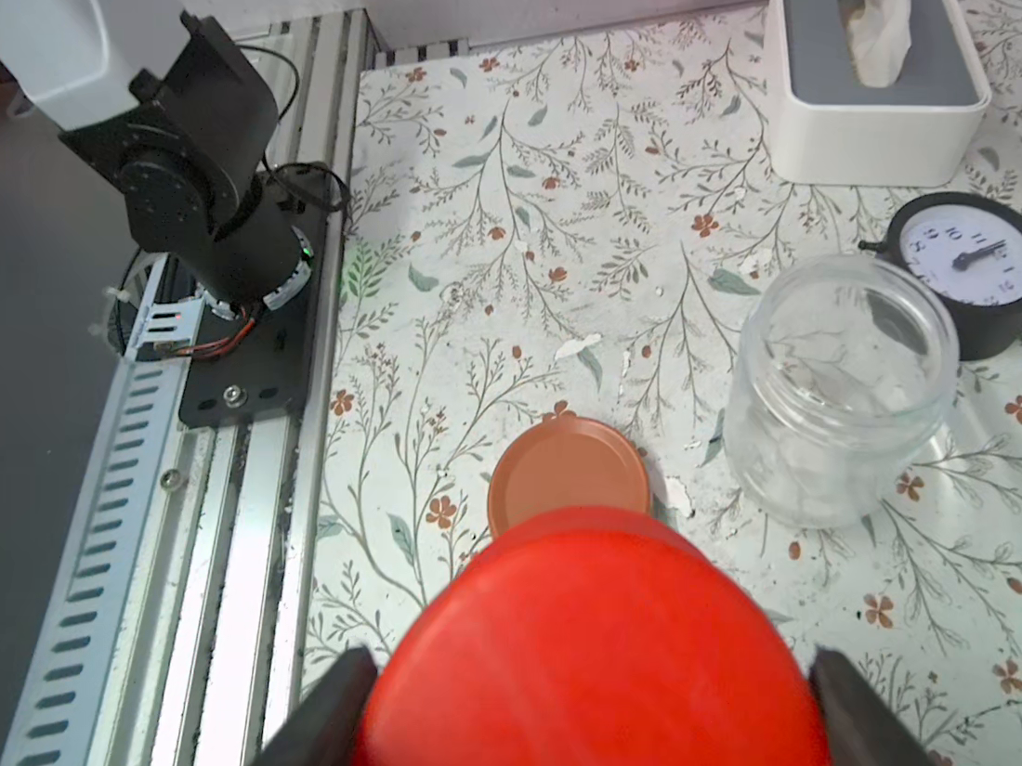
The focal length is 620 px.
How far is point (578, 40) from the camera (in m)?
0.552
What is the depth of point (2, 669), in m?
0.299
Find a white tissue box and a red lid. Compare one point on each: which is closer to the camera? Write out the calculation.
White tissue box: at (851, 132), depth ≈ 40.0 cm
Red lid: at (596, 751), depth ≈ 7.7 cm
Compare the depths: 7.7 < 40.0
Closer: red lid
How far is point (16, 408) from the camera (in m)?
0.381
